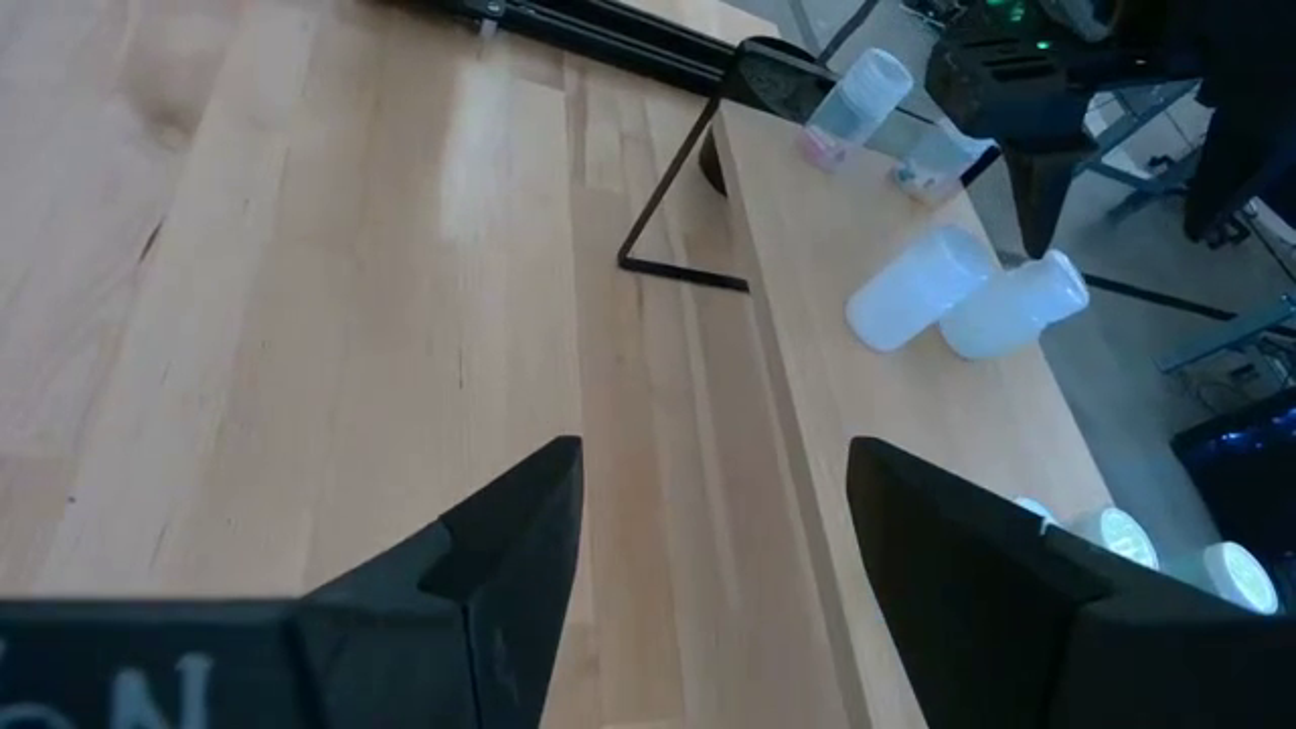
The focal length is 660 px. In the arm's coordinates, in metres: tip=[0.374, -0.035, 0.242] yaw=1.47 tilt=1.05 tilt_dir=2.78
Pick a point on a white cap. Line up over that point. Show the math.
White cap: pixel (1236, 570)
Spot straight below the gripper: (443, 703)
Offset right in the image ≈ 0.252 m
Offset up in the image ≈ 0.031 m
Image right, in the arm's axes = (cos(yaw), sin(yaw)) = (cos(1.47), sin(1.47)) = (0.101, 0.995)
Image up, in the arm's axes = (-sin(yaw), cos(yaw)) = (-0.995, 0.101)
Move = offset right × image right + offset up × image up = 0.252 × (0.101, 0.995) + 0.031 × (-0.995, 0.101) = (-0.005, 0.254) m
Goal = tip + move = (0.374, -0.035) + (-0.005, 0.254) = (0.369, 0.219) m
Length of the move = √((-0.005)² + 0.254²) = 0.254 m
Lined up to begin with (within 0.02 m)? 0.254 ≥ 0.02, so no
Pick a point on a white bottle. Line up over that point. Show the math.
White bottle: pixel (1033, 294)
Spot straight below the gripper: (443, 703)
Offset right in the image ≈ 0.211 m
Offset up in the image ≈ 0.158 m
Image right, in the arm's axes = (cos(yaw), sin(yaw)) = (cos(1.47), sin(1.47)) = (0.101, 0.995)
Image up, in the arm's axes = (-sin(yaw), cos(yaw)) = (-0.995, 0.101)
Move = offset right × image right + offset up × image up = 0.211 × (0.101, 0.995) + 0.158 × (-0.995, 0.101) = (-0.136, 0.226) m
Goal = tip + move = (0.374, -0.035) + (-0.136, 0.226) = (0.238, 0.191) m
Length of the move = √((-0.136)² + 0.226²) = 0.264 m
Lined up to begin with (within 0.02 m)? 0.264 ≥ 0.02, so no
